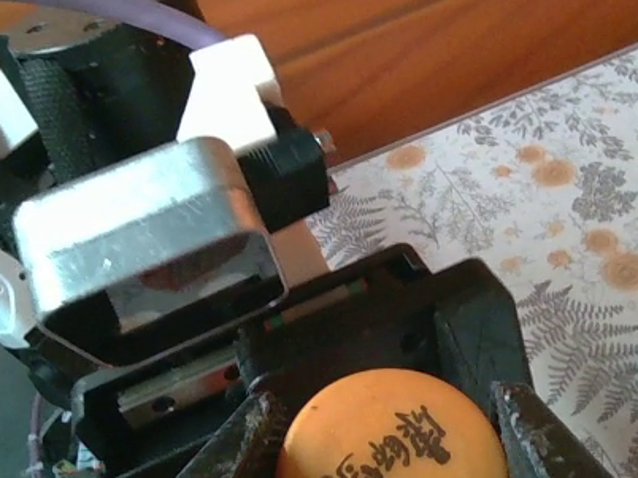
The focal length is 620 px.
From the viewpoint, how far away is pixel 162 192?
0.363 ft

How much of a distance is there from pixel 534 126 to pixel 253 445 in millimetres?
663

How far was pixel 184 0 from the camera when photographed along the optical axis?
190 mm

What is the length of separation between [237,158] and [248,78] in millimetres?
20

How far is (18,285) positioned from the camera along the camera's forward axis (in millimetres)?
419

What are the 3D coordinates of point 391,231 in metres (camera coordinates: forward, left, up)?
(0.632, -0.075, 0.008)

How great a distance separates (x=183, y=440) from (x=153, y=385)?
0.02m

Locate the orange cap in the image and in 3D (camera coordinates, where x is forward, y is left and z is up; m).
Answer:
[389, 477], at (0.080, -0.009, -0.030)

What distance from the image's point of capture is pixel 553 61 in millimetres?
780

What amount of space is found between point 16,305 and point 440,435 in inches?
15.78

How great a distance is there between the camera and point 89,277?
10.5cm

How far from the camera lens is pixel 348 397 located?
87 millimetres

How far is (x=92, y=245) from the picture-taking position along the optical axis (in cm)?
10.8

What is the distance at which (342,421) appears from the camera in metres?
0.09

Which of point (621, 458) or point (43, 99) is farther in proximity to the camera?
point (621, 458)

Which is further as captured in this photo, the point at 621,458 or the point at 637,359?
the point at 637,359

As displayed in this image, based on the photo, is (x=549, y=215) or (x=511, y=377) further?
(x=549, y=215)

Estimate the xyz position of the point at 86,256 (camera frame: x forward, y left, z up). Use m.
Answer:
(0.107, 0.039, -0.003)
